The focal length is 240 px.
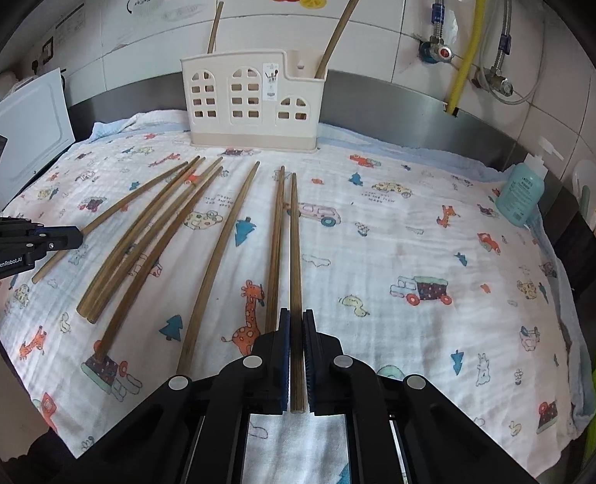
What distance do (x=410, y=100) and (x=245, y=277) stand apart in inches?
15.74

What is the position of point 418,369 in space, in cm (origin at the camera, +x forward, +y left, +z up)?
(12.3, -7.9, -8.1)

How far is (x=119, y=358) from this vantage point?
0.355ft

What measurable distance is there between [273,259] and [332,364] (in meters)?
0.112

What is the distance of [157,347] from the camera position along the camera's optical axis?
120 millimetres

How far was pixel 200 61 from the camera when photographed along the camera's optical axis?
22.1 centimetres

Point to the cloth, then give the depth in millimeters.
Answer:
(410,245), 204 millimeters

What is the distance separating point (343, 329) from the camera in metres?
0.144

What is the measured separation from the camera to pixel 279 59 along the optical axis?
0.218 m

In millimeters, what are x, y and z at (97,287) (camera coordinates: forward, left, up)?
(139, 161, -34)

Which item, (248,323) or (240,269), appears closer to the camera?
(248,323)

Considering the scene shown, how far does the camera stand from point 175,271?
16.2cm

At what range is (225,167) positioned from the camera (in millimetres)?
272

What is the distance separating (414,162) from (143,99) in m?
0.560

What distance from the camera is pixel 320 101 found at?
0.266 metres

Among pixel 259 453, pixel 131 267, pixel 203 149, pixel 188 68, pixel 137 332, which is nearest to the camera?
pixel 259 453

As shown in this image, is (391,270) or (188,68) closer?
(391,270)
